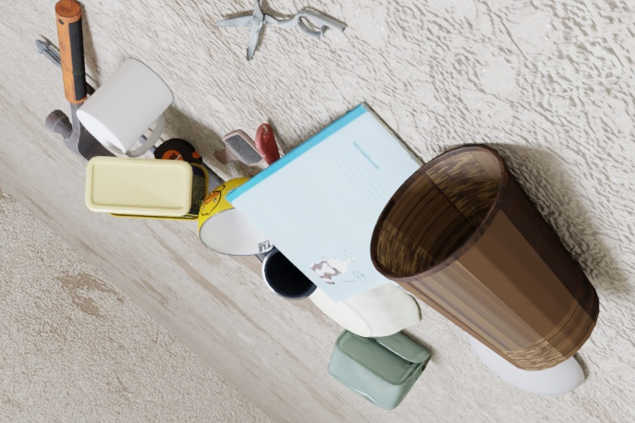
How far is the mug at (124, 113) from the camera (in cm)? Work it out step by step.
Endpoints: (162, 79), (99, 143)
Physical span ~ 11.0 cm
Span in pixels = sqrt((162 - 99)**2 + (143 - 79)**2) = 90 px
Focal length ~ 850 px
Distance from the camera = focal length * physical span / span in pixels = 850 * 11.0 / 90 = 103.9 cm
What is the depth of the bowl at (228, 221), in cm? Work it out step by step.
Endpoints: (236, 177), (236, 256)
Physical span ~ 10.0 cm
Span in pixels = 256 - 177 = 79 px
Distance from the camera = focal length * physical span / span in pixels = 850 * 10.0 / 79 = 107.6 cm
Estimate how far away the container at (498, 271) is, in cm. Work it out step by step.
Endpoints: (400, 186), (597, 322)
Physical span ~ 20.0 cm
Span in pixels = sqrt((597 - 400)**2 + (322 - 186)**2) = 239 px
Distance from the camera = focal length * physical span / span in pixels = 850 * 20.0 / 239 = 71.1 cm
